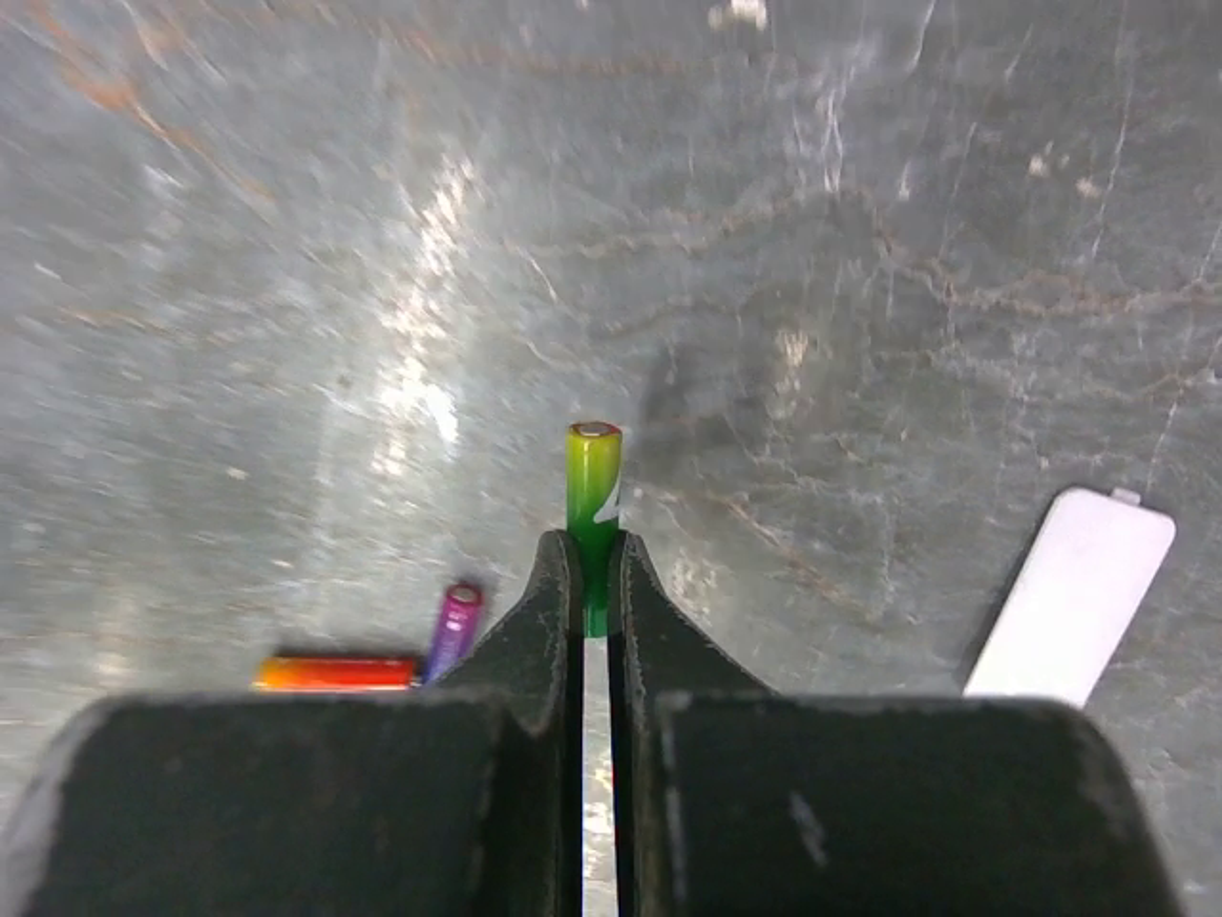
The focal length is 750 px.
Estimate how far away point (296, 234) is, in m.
0.164
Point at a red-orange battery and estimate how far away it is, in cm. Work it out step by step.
Pixel: (281, 673)
Opposite edges: (258, 674), (415, 674)
Size in pixels = 415 - 258 = 157 px
Physical size: about 4.3 cm
Distance = focal length * physical size / size in pixels = 750 * 4.3 / 157 = 20.5 cm
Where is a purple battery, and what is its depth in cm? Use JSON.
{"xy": [461, 616], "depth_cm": 18.1}
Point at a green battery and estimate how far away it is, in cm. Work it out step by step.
Pixel: (596, 444)
Opposite edges: (594, 423), (594, 637)
Size in pixels = 637 - 423 = 214 px
Physical size: about 4.1 cm
Distance = focal length * physical size / size in pixels = 750 * 4.1 / 214 = 14.4 cm
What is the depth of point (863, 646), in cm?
18.2
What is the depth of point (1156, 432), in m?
0.158
